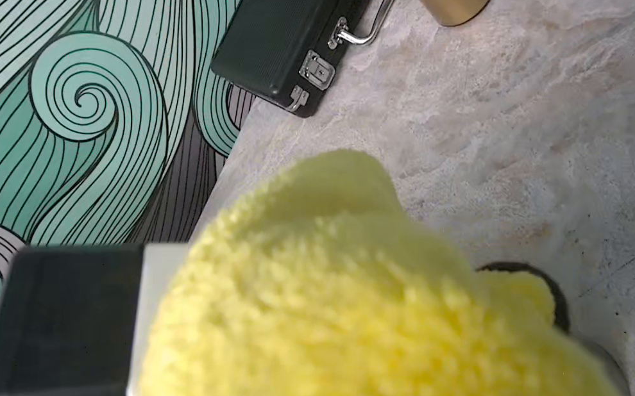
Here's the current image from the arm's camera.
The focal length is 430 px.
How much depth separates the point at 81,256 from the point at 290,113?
44.5 centimetres
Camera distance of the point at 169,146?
65.4 centimetres
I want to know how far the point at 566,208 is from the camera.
30.6 centimetres
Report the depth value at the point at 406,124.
42.7 centimetres
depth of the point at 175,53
61.5 centimetres
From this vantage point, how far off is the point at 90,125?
58.0 centimetres
